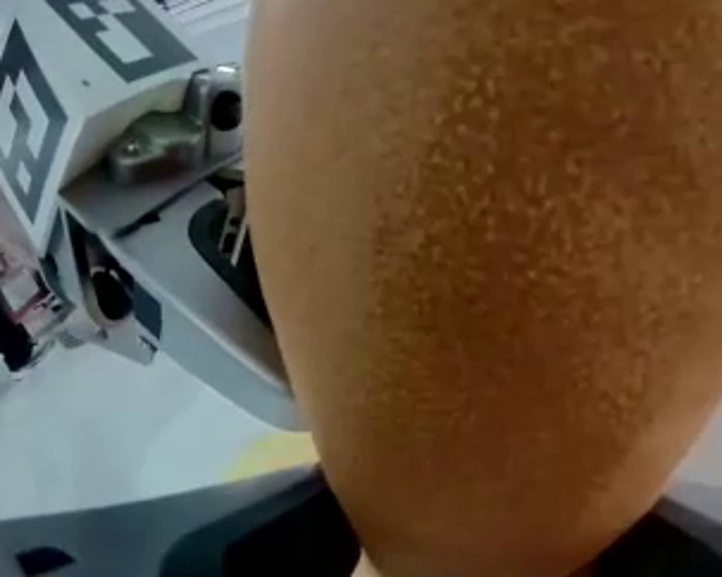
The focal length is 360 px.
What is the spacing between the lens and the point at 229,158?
6.12 inches

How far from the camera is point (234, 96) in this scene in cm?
14.3

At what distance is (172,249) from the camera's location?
0.119 m

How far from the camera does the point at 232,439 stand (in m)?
0.448

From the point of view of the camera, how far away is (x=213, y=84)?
13.5 centimetres

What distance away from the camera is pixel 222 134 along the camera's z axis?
14.9 cm
